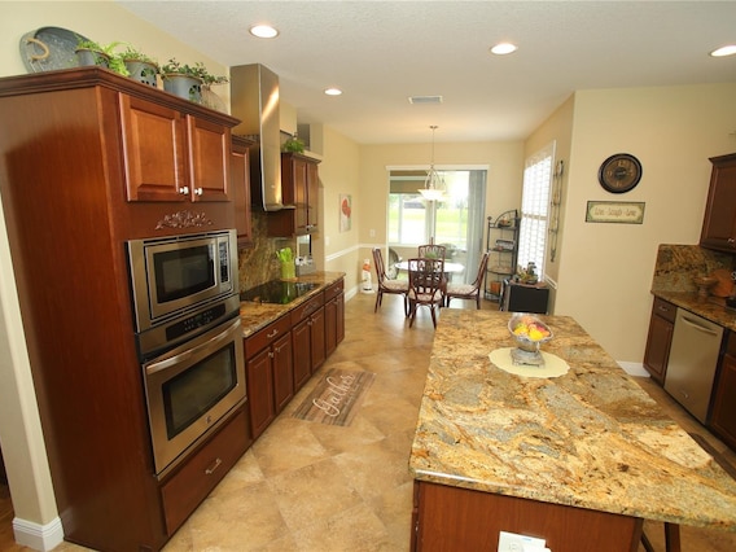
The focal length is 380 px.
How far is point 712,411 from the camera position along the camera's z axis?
2931 millimetres

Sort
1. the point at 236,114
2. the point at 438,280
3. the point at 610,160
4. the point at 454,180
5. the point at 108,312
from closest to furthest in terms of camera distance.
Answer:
the point at 108,312
the point at 236,114
the point at 610,160
the point at 438,280
the point at 454,180

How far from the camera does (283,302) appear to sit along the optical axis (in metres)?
3.13

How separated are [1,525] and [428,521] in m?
2.43

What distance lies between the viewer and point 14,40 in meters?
1.66

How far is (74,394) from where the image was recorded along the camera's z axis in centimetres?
176

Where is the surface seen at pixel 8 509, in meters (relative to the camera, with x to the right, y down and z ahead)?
(-2.09, 1.36, 2.17)

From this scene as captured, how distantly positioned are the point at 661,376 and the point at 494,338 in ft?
8.17

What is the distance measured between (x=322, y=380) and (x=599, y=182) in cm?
342

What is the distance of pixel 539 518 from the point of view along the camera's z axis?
1180 millimetres

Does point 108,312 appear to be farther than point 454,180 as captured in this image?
No

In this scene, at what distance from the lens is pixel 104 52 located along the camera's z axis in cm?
158

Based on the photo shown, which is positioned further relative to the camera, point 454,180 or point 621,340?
point 454,180

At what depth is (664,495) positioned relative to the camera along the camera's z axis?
1111 millimetres

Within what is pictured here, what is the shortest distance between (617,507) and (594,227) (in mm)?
3430

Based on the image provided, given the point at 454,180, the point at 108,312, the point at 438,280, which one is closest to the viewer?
the point at 108,312

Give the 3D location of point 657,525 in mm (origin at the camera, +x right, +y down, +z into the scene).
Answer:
(1625, 1400, 2147)

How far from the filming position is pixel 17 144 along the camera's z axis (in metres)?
1.59

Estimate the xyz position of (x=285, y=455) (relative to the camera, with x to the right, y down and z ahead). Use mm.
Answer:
(-590, 1282, 2696)

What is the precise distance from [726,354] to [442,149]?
17.4 ft

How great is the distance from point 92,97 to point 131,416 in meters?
1.35

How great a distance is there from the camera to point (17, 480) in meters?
1.90
